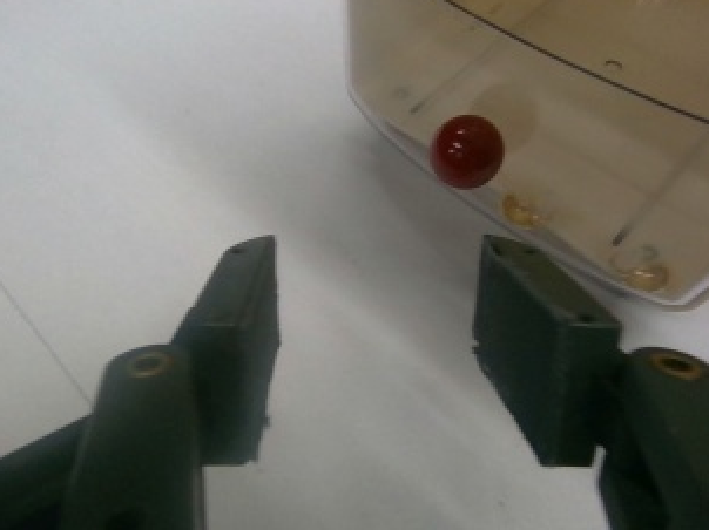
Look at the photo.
Let me know whether the red ball located at (466, 148) exceeds 30 mm in width. Return JSON. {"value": false}
